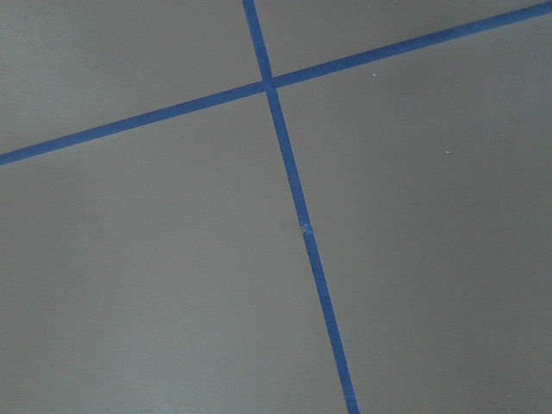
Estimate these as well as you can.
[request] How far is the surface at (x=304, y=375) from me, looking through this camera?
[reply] 0.380m
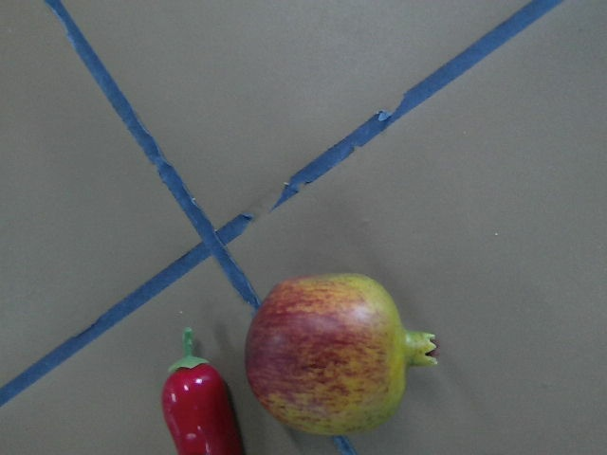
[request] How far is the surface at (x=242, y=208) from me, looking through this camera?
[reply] 0.262m
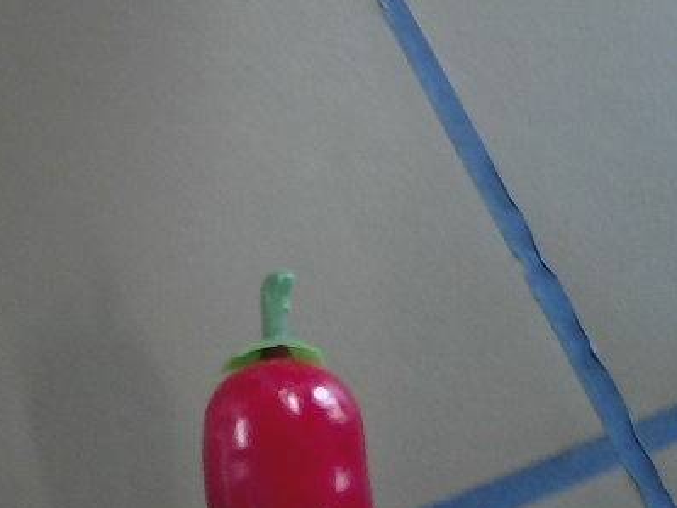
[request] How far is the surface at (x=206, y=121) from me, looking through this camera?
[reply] 0.268m
